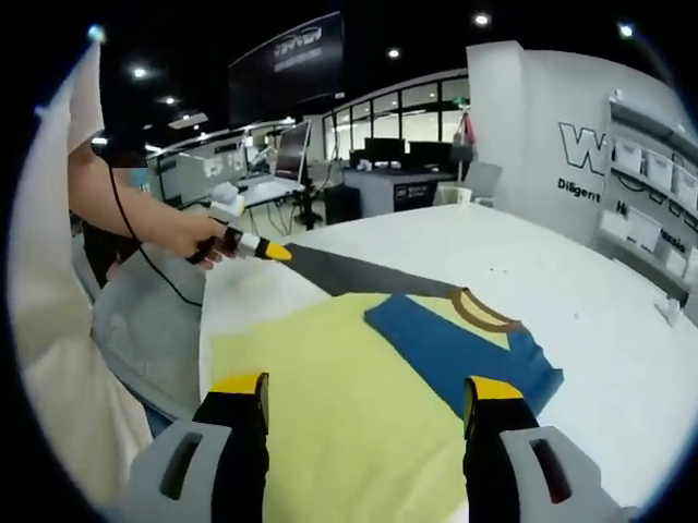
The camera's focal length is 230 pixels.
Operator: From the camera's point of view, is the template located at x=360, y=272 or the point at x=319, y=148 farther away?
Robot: point at x=319, y=148
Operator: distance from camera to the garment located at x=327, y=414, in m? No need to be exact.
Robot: 0.2
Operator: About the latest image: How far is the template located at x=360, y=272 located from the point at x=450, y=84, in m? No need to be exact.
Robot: 4.0
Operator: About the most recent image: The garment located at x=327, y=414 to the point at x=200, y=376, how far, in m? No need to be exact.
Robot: 0.2
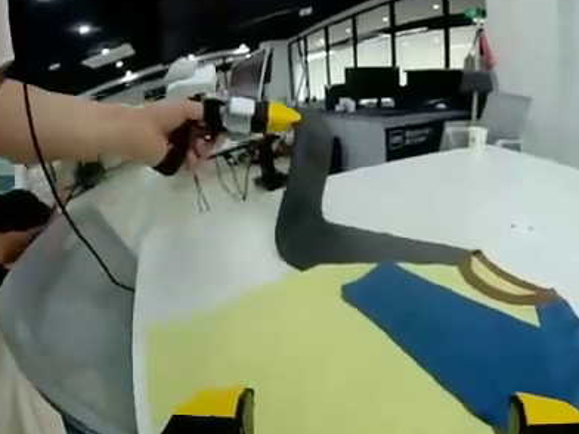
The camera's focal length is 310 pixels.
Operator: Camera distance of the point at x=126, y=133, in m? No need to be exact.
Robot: 0.3
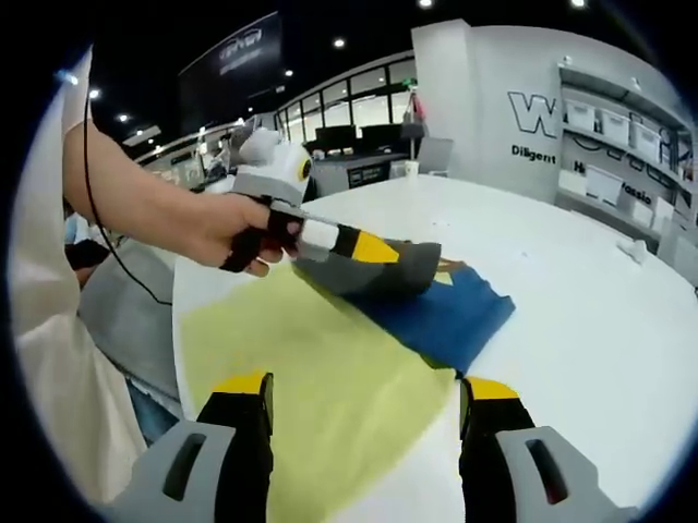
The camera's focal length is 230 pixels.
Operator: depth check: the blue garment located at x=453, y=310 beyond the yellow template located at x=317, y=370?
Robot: yes
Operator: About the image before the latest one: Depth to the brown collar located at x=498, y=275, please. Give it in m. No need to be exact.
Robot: 0.3
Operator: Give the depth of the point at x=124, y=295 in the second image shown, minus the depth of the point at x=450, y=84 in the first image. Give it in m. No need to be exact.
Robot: -2.2
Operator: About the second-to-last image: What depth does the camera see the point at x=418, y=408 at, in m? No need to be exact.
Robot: 0.2
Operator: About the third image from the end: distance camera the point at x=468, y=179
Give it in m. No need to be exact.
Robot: 2.2
